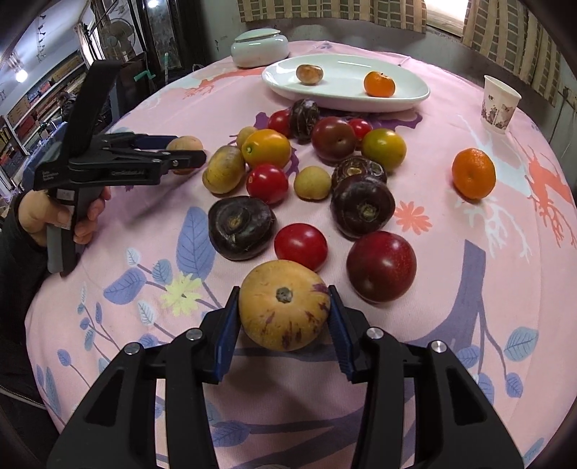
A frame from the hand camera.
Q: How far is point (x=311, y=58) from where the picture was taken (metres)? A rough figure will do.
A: Approx. 0.32 m
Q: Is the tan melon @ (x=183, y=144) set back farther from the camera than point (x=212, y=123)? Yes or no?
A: No
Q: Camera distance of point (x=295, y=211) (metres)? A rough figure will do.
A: Approx. 0.16 m
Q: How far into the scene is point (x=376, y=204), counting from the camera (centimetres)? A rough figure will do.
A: Approx. 13 cm
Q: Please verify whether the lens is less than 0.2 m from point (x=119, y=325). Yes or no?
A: Yes
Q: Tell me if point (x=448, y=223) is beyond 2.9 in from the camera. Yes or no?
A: Yes
